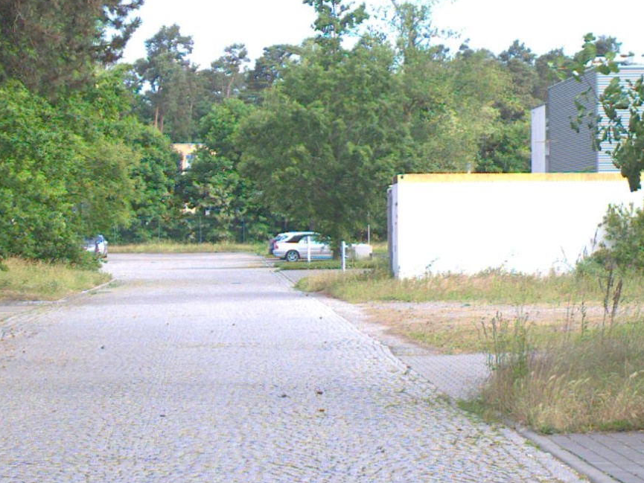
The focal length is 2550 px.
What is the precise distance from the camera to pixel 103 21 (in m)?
38.0

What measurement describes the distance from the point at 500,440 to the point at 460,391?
582 centimetres

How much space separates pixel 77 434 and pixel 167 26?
1989cm

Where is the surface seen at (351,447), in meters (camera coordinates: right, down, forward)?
(0.21, 1.51, 18.77)

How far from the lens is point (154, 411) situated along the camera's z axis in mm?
22344

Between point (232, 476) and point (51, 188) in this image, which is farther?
point (51, 188)

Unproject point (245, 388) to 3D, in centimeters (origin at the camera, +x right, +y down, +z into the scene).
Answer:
(-76, 147, 2554)

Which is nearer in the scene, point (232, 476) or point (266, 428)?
point (232, 476)

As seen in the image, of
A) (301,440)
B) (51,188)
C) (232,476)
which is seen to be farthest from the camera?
(51,188)

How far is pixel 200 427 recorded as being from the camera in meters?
20.5

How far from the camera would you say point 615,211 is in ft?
195

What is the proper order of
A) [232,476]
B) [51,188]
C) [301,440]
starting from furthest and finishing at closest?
1. [51,188]
2. [301,440]
3. [232,476]

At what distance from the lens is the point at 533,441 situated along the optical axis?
2031cm

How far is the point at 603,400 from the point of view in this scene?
2083 centimetres

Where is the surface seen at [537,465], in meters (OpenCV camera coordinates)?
(1.52, 1.57, 18.05)

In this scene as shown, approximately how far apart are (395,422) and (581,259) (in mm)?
38350

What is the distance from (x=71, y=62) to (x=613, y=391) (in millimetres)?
20139

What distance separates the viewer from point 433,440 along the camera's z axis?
64.9 ft

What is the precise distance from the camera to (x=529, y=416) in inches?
858

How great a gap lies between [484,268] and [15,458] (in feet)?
137

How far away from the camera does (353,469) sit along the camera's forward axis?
56.4ft

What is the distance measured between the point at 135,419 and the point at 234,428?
1222mm
